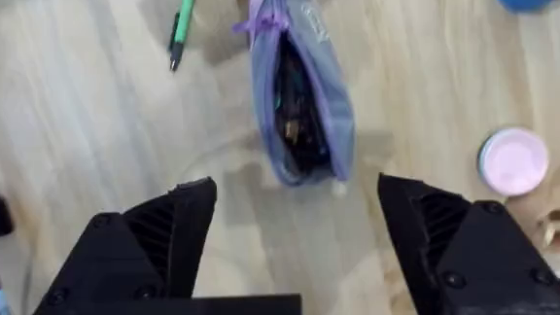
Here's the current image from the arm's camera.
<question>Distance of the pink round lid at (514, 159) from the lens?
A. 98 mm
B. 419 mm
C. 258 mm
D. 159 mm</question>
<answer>B</answer>
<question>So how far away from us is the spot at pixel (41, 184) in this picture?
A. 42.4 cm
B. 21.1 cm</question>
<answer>A</answer>
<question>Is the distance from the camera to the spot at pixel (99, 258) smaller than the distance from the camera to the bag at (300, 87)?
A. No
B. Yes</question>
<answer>B</answer>
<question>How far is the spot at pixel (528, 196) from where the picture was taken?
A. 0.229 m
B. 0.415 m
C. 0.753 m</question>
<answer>B</answer>
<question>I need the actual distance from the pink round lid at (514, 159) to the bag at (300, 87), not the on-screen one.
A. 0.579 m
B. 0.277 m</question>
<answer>B</answer>
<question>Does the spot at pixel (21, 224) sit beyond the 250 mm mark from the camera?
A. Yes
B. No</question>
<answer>A</answer>
